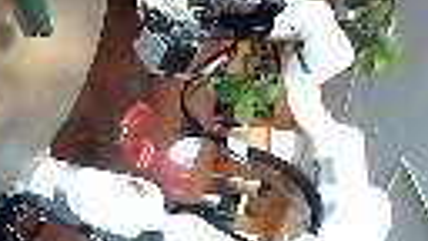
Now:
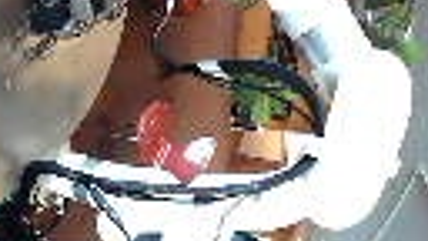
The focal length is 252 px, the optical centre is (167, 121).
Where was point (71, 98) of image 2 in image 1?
[50, 102]
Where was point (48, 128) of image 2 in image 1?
[27, 135]
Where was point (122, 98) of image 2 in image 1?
[102, 99]
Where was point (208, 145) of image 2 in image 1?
[193, 145]
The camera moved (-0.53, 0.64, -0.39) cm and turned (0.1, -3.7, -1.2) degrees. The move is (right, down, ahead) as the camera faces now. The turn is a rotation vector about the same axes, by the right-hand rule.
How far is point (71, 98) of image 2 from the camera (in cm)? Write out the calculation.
In image 1: (50, 102)
Lens distortion: too large to triangulate
Depth ≈ 49.0 cm
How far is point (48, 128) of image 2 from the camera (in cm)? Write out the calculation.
In image 1: (27, 135)
Lens distortion: too large to triangulate
Depth ≈ 44.2 cm
